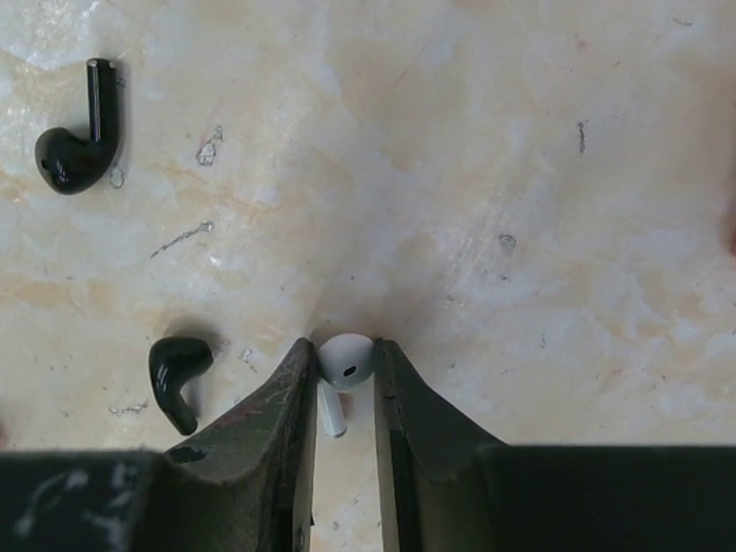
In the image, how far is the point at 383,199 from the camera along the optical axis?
5.38 inches

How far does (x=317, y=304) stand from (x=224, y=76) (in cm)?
6.2

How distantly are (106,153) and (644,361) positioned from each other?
15.4 centimetres

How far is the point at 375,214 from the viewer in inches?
5.43

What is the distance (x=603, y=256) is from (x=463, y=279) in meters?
0.037

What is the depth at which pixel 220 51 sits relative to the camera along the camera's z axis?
12.4cm

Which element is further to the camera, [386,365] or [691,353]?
[691,353]

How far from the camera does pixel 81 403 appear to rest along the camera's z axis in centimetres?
15.7

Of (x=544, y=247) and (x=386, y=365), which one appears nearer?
(x=386, y=365)

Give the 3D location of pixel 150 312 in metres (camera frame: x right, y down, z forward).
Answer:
(-0.060, 0.010, 0.147)

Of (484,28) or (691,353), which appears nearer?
(484,28)

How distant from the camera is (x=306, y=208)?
137mm

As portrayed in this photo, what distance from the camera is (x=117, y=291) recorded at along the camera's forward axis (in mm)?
145

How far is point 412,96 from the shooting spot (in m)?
0.128

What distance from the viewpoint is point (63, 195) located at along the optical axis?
13.6 centimetres

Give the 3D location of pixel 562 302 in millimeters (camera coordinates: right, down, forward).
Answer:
(53, 7, 147)

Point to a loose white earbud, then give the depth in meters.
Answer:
(349, 364), 0.145 meters

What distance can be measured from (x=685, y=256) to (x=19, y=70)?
173 millimetres
